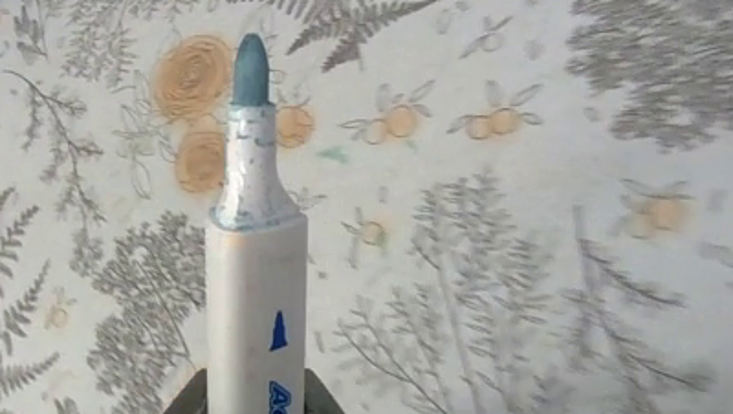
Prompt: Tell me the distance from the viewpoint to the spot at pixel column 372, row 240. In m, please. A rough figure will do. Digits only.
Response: 0.28

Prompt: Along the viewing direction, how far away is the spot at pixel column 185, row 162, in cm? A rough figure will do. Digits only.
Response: 32

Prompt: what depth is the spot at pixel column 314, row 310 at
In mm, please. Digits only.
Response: 283

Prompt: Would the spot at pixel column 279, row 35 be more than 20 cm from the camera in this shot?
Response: Yes

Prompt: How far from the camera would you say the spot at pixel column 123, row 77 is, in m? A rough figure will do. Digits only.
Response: 0.35

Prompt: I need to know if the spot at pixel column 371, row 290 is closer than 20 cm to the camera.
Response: No

